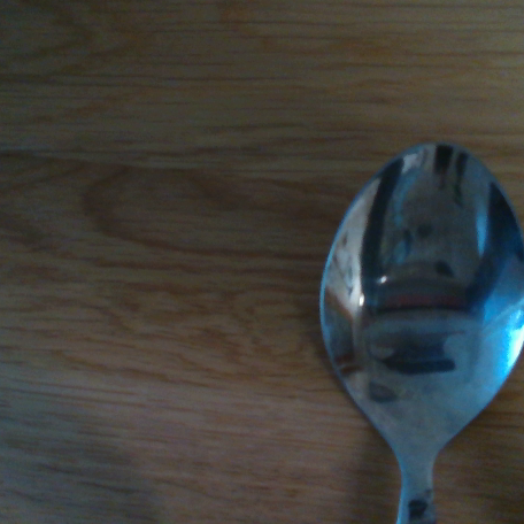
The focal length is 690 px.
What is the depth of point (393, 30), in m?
0.170
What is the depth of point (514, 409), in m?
0.153
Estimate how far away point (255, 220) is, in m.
0.166
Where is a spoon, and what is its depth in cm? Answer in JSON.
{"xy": [425, 293], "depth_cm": 13.6}
